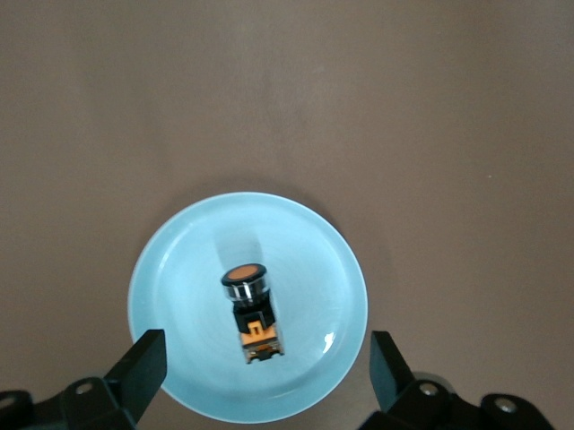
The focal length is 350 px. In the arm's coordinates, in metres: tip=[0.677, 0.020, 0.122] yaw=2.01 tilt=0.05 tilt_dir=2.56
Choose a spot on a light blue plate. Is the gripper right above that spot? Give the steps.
Light blue plate: pixel (179, 287)
Going straight down, the gripper lands at: (270, 294)
Gap right in the picture ≈ -0.073 m
Gap up in the picture ≈ 0.001 m
Picture right, in the arm's axes = (cos(yaw), sin(yaw)) = (cos(2.01), sin(2.01)) = (-0.425, 0.905)
Picture up, in the arm's axes = (-sin(yaw), cos(yaw)) = (-0.905, -0.425)
Move = gap right * picture right + gap up * picture up = -0.073 * (-0.425, 0.905) + 0.001 * (-0.905, -0.425) = (0.030, -0.066) m
New position = tip + move = (0.677, 0.020) + (0.030, -0.066) = (0.707, -0.046) m
Distance to move = sqrt(0.030^2 + (-0.066)^2) = 0.072 m
Lined up (within 0.02 m)? 0.072 >= 0.02, so no
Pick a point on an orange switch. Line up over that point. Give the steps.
Orange switch: pixel (249, 309)
Going straight down, the gripper lands at: (270, 294)
Gap right in the picture ≈ -0.015 m
Gap up in the picture ≈ -0.009 m
Picture right, in the arm's axes = (cos(yaw), sin(yaw)) = (cos(2.01), sin(2.01)) = (-0.425, 0.905)
Picture up, in the arm's axes = (-sin(yaw), cos(yaw)) = (-0.905, -0.425)
Move = gap right * picture right + gap up * picture up = -0.015 * (-0.425, 0.905) + (-0.009) * (-0.905, -0.425) = (0.015, -0.010) m
New position = tip + move = (0.677, 0.020) + (0.015, -0.010) = (0.692, 0.010) m
Distance to move = sqrt(0.015^2 + (-0.010)^2) = 0.018 m
Lined up before the move (within 0.02 m)? 0.018 < 0.02, so yes
